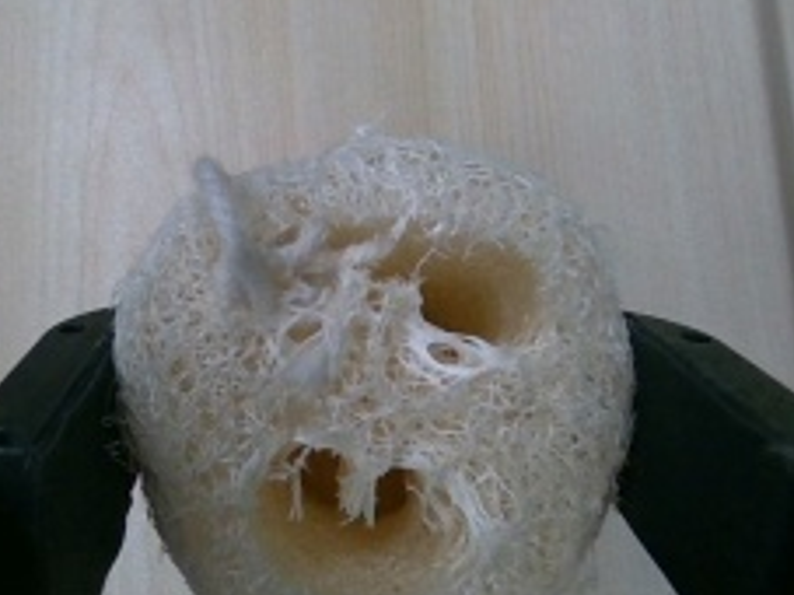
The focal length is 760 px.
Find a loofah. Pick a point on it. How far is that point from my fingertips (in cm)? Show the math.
Where the fingertips would meet: pixel (356, 345), depth ≈ 11.2 cm
Loofah: pixel (376, 358), depth ≈ 7.1 cm
Forward = object depth - fingertip depth = 7.1 - 11.2 = -4.1 cm
Right of the fingertips ≈ -0.1 cm
Down from the fingertips ≈ -0.1 cm
Total distance = √(forward² + right² + down²) = √((-4.1)² + (-0.1)² + (-0.1)²) = 4.1 cm
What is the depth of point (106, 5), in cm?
17.8
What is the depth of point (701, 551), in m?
0.08
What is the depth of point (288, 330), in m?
0.07
